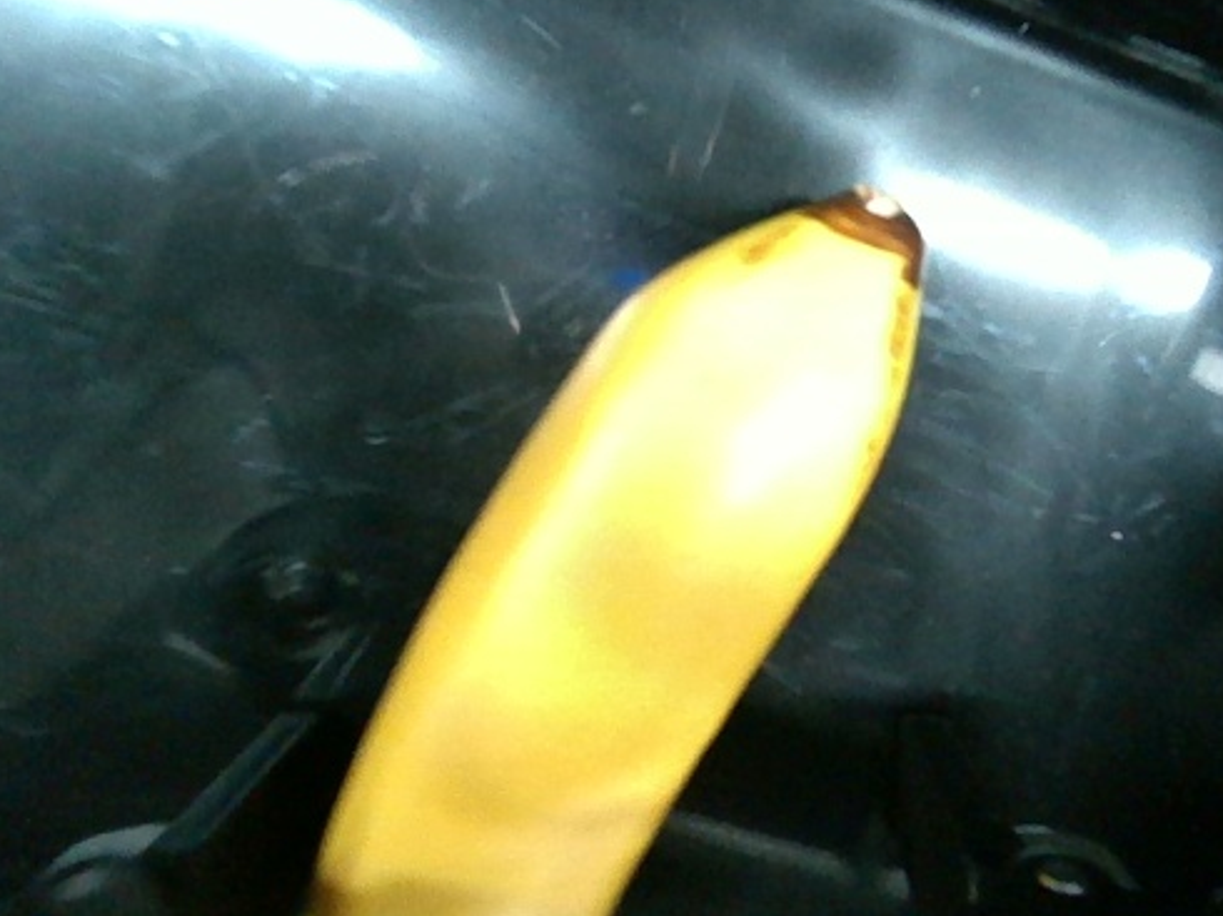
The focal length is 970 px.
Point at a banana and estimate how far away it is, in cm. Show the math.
Position in the image: (647, 550)
Endpoints: (471, 531), (745, 690)
Size in pixels = √((745 − 471)² + (690 − 531)²) = 317 px
Physical size ≈ 3.5 cm
Distance from the camera = focal length × physical size / size in pixels = 970 × 3.5 / 317 = 10.7 cm
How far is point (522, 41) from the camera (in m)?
0.124
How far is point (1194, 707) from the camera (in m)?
0.139
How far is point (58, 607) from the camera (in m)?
0.136
